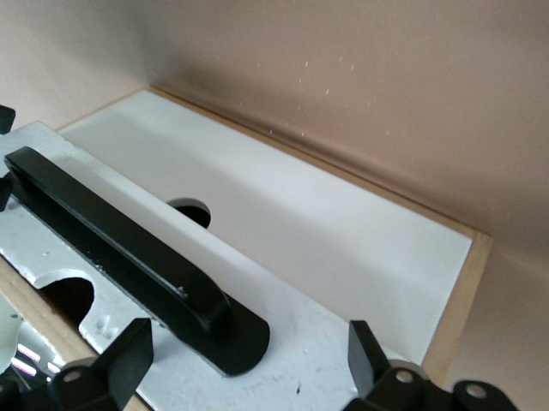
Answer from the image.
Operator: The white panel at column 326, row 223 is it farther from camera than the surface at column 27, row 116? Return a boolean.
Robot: False
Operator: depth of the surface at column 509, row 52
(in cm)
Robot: 15.1
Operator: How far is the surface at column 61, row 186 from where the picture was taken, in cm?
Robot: 18.8
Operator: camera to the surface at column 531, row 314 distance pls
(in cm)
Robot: 23.3
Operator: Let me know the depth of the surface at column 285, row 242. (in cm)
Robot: 20.8
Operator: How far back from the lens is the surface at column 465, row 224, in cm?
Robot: 21.8
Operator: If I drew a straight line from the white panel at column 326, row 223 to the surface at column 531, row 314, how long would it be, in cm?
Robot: 16.3
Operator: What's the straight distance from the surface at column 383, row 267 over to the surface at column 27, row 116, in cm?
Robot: 77.2
